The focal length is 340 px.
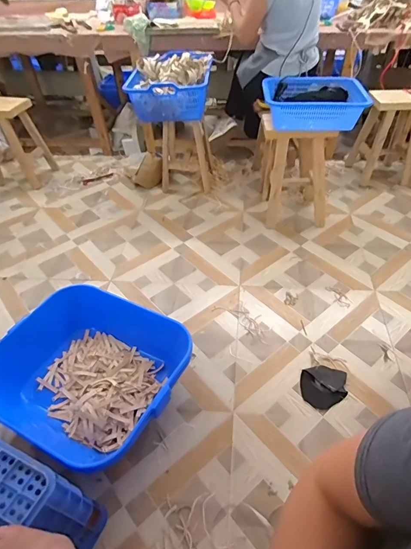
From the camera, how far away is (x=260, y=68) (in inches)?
71.55

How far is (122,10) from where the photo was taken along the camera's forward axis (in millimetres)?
2197

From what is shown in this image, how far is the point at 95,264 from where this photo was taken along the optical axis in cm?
169.2

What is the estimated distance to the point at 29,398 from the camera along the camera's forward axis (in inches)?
44.85

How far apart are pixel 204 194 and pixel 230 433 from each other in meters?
1.45

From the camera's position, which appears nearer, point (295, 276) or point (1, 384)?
point (1, 384)

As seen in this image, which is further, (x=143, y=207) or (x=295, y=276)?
(x=143, y=207)

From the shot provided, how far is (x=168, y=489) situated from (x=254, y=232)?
127.1 centimetres

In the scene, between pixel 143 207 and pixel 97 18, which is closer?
pixel 143 207

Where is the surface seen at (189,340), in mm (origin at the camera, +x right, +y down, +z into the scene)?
(-51, 222, 1103)

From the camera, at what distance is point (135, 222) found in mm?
1956

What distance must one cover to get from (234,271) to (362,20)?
5.305 ft

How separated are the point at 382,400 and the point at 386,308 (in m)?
0.43

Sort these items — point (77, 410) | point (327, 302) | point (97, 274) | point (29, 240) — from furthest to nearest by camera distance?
1. point (29, 240)
2. point (97, 274)
3. point (327, 302)
4. point (77, 410)

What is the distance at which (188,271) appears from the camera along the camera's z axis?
1675 mm

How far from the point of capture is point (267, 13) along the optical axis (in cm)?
162.2

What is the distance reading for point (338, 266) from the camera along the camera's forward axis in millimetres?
1603

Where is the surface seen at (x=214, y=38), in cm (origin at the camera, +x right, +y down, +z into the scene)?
(6.0, -128.7, 200.8)

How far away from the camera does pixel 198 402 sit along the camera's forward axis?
114.1 centimetres

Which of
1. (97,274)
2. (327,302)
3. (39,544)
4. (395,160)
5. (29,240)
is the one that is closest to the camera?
(39,544)

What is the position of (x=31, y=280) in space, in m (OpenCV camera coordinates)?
(-0.828, 0.039, 1.672)

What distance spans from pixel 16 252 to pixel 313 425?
5.410 ft

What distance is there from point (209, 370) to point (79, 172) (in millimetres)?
1791
